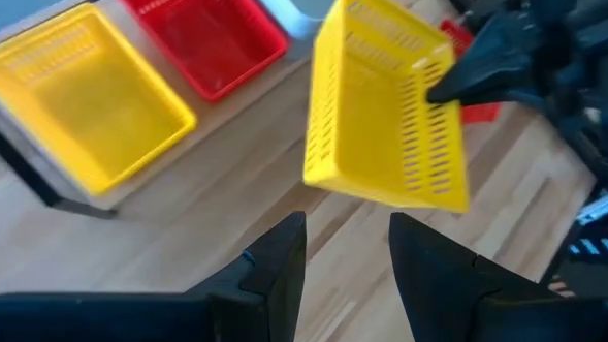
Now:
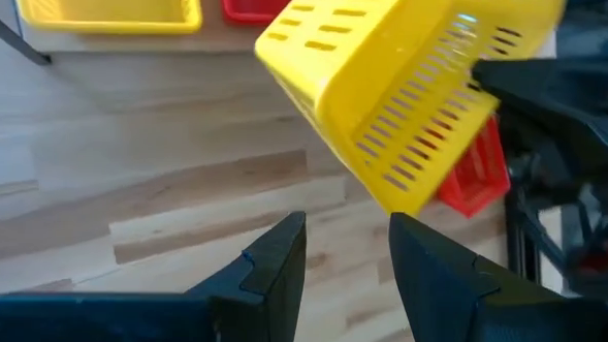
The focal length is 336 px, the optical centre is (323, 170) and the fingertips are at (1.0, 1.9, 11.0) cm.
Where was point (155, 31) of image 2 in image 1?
[169, 145]
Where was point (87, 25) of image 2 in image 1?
[129, 171]
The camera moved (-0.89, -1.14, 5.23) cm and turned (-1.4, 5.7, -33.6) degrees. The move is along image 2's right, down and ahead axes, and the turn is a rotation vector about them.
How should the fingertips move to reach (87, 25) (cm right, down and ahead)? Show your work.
In image 1: (129, 171)
Lens distortion: small
Corrected for the turn = (129, 171) rotated by (1.4, -5.7, 33.6) degrees = (120, 38)
Shift in x = 120 − 87 = 33 px
Pixels from centre = 120 − 323 = -203 px
Depth = (focal length × move right − pixels from centre × move ahead) / shift = (336 × (-0.89) − (-203) × 5.23) / 33 = (-299.04 − (-1061.69)) / 33 = 762.65 / 33 = 23.1 cm
Right of the camera ≈ -16.5 cm
Down from the camera ≈ -10.1 cm
Offset = (right, down, depth) − fingertips = (-16.5, -10.1, 23.1) − (1.0, 1.9, 11.0) = (-17.5, -12.0, 12.1) cm
Would closing now pinch that exact spot? no
